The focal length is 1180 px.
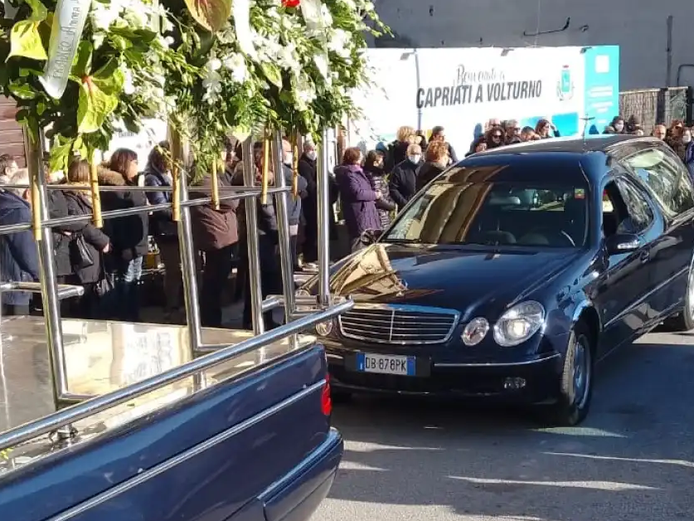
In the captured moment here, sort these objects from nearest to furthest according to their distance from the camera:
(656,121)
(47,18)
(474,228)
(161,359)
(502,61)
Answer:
(47,18), (161,359), (474,228), (502,61), (656,121)

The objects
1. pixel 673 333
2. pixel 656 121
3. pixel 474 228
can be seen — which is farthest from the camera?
pixel 656 121

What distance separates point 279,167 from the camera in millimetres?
4274

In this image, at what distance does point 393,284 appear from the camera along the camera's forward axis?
24.4 feet

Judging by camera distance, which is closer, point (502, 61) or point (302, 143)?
point (302, 143)

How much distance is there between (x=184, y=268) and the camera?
13.2ft

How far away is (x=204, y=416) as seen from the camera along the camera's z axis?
3.67 m

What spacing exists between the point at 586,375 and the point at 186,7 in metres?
4.59

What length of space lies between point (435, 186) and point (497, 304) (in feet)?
6.81

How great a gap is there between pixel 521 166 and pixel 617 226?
2.77 feet

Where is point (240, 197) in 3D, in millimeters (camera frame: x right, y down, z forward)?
(-382, -226, 4217)

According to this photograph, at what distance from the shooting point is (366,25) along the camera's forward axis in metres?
4.71

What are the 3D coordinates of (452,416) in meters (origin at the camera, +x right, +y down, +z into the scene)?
(0.69, 1.01, 7.73)

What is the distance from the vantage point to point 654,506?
588 centimetres

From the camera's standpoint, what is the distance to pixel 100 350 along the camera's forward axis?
15.1 feet

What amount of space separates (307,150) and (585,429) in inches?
201

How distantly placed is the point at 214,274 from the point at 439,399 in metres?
3.07

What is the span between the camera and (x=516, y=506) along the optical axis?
19.4 ft

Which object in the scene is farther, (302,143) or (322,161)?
(302,143)

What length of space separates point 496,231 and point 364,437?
1.87 metres

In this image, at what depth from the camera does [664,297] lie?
30.2 ft

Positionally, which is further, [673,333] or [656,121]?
[656,121]

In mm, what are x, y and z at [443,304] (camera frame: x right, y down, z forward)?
(578, 268, 7138)
